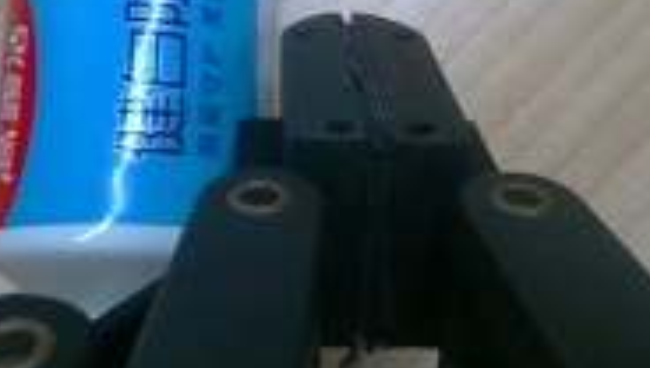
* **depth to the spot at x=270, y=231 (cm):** 7.1
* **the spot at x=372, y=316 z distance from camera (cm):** 8.7
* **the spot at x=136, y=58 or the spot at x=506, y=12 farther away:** spot at x=506, y=12
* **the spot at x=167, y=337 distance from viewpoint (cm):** 5.9
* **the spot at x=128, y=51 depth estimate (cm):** 9.7
